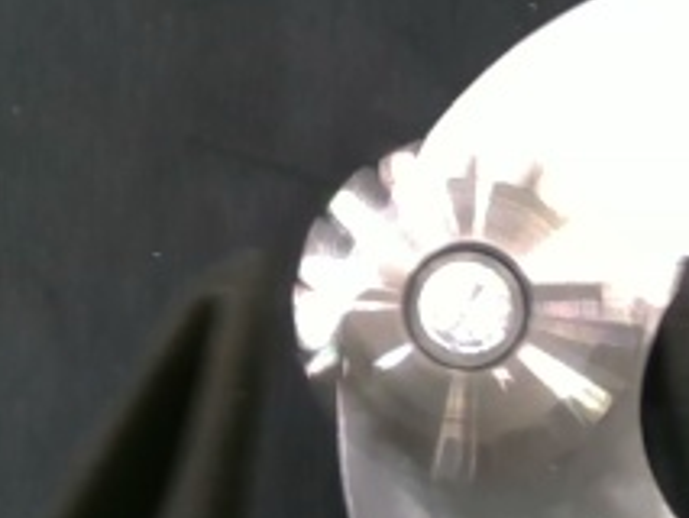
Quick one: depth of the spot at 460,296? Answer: roughly 12.4 centimetres
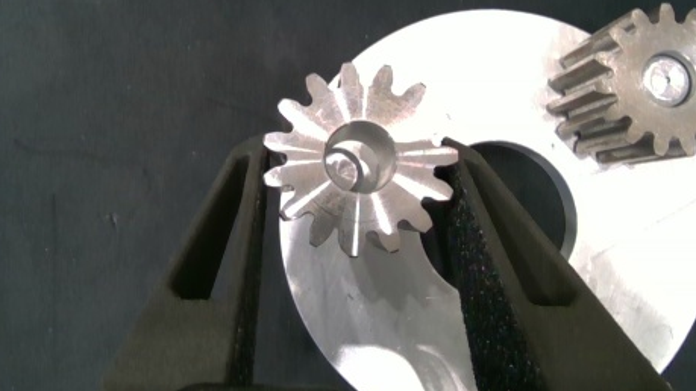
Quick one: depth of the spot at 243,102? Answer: roughly 16.2 centimetres
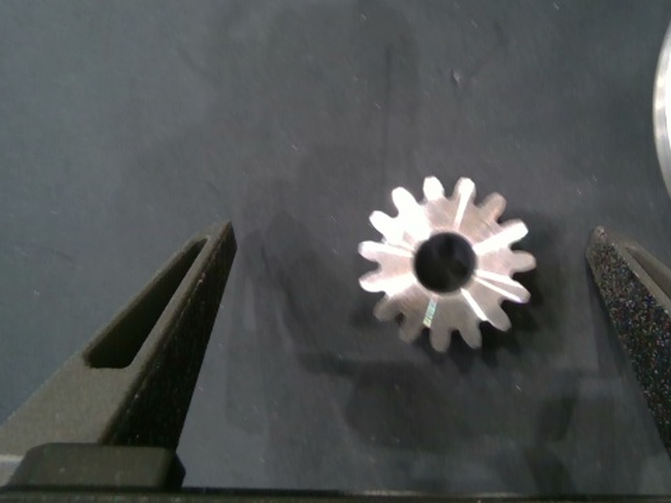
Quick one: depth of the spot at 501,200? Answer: roughly 10.6 centimetres
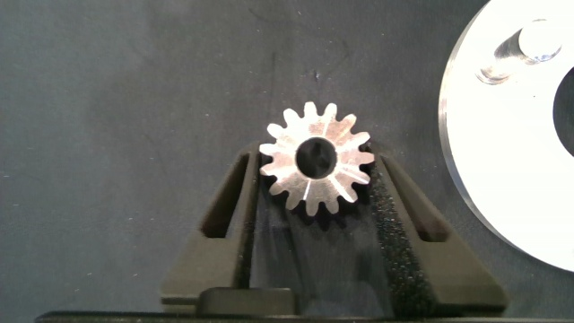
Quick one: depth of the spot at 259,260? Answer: roughly 13.1 centimetres
